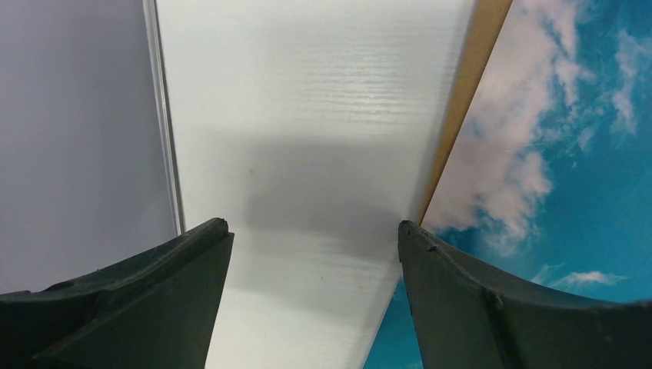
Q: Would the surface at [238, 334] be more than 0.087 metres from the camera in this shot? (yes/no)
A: Yes
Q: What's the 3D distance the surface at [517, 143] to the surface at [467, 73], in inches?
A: 1.3 inches
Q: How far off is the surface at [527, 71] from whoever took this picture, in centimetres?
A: 11.7 centimetres
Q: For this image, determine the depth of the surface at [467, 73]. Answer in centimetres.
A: 12.3 centimetres
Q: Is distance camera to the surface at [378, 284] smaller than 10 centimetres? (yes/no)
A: No
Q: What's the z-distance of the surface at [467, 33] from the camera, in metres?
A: 0.119 metres
